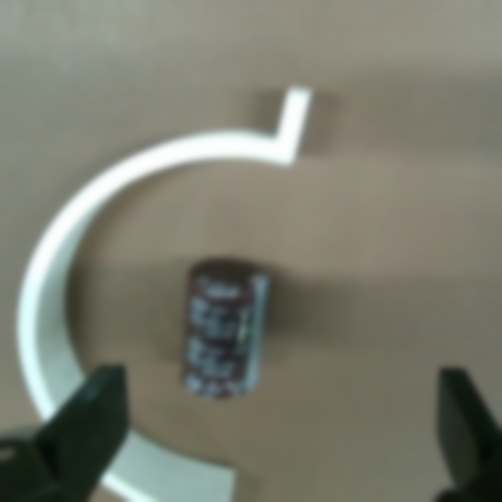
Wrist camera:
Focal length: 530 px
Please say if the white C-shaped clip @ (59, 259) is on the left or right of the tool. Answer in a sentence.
Pretty sure it's left.
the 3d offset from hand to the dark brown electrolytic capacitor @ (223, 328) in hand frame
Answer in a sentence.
That's 2.3 cm to the left, 1.2 cm up and 2.8 cm forward.
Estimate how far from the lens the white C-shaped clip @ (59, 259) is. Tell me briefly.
Maybe 19.3 cm.
